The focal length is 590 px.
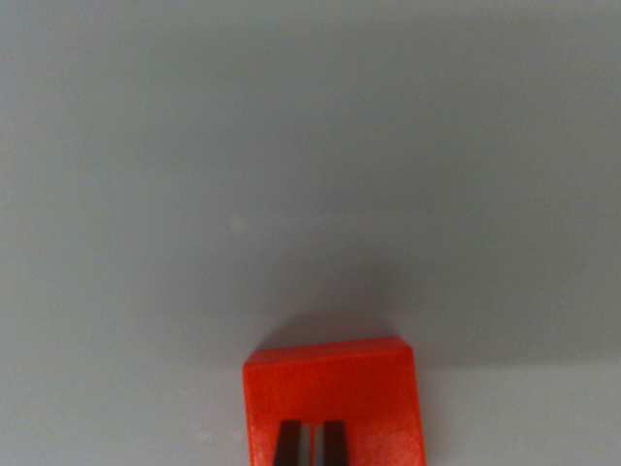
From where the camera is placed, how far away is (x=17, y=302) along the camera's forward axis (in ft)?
0.56

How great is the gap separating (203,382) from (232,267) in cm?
3.4

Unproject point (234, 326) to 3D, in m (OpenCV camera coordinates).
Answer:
(-0.023, 0.025, 0.172)

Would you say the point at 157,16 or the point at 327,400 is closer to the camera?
the point at 327,400

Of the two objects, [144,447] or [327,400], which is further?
[144,447]

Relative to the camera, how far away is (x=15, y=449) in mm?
170

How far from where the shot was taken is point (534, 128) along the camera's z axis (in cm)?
17.4

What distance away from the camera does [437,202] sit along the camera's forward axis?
173 mm

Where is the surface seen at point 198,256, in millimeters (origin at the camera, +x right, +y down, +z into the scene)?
(-34, 5, 172)

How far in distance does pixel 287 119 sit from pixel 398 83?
0.112ft

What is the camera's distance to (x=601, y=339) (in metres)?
0.17

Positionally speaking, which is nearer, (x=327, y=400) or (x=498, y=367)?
(x=327, y=400)

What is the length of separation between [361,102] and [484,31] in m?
0.04

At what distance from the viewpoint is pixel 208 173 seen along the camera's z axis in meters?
0.17

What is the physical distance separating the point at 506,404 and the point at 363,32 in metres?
0.12

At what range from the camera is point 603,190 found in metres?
0.17

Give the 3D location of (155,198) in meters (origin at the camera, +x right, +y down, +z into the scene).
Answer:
(-0.046, -0.012, 0.172)

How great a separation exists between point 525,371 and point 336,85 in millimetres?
99

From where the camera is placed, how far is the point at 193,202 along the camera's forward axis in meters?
0.17

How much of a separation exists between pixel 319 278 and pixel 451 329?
0.135 feet

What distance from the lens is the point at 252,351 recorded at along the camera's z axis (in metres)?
0.17
